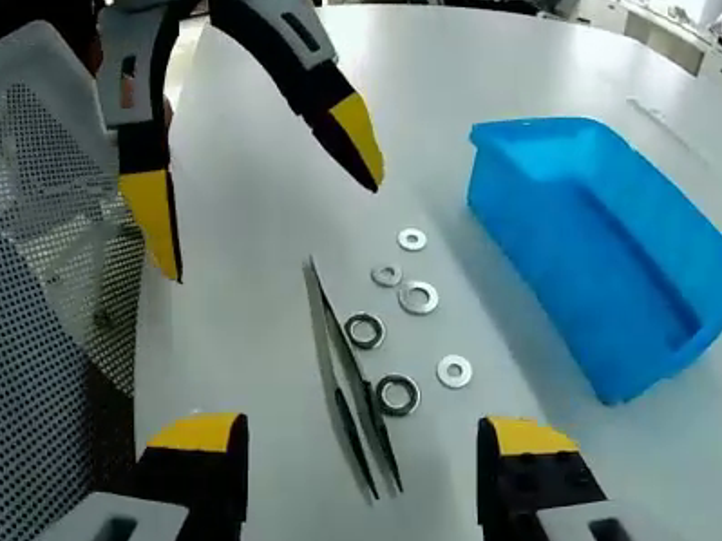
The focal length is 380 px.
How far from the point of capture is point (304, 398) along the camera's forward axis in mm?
152

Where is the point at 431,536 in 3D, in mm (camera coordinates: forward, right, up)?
(116, 26, -100)

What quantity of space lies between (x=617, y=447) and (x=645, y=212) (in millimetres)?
156

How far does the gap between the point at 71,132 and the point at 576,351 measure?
1.094ft

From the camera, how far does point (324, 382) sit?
15.7cm

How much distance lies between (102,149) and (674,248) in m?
0.40

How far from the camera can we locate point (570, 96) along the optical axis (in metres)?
0.37

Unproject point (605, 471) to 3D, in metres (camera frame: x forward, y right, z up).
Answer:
(0.126, 0.106, -0.091)

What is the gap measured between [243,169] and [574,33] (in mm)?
827

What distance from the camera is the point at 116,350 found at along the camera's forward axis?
180mm

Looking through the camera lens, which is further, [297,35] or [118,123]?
[297,35]

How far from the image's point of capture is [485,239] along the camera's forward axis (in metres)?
0.21

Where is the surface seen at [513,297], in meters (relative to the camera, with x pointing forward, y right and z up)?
(0.188, 0.079, -0.015)

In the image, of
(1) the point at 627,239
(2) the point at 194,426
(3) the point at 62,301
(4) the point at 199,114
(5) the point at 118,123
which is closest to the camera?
(2) the point at 194,426

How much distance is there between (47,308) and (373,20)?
1.989 feet

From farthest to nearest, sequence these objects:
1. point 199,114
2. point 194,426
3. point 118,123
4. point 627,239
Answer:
point 199,114 > point 627,239 > point 118,123 > point 194,426

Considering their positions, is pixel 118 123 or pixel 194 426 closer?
pixel 194 426

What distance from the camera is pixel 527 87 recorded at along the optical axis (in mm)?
374

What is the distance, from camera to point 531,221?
17.5 centimetres

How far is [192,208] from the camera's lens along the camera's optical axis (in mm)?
226

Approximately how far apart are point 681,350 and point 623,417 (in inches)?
2.07

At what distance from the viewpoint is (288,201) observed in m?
0.23

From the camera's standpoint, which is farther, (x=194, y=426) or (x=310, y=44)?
(x=310, y=44)
